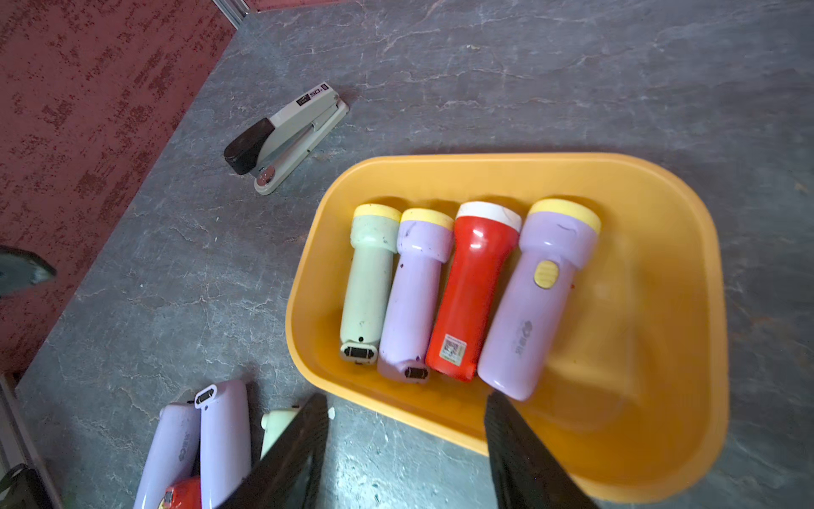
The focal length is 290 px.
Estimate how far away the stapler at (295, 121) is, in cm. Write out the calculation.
Actual span ≈ 13.9 cm
Edges: (244, 174), (329, 86)
Apparent span = sqrt((329 - 244)^2 + (174 - 86)^2) = 122 px
Distance = focal length * actual span / apparent span = 290 * 13.9 / 122 = 33.0 cm
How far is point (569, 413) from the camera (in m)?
0.185
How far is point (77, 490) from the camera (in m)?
0.321
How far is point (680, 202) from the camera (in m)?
0.149
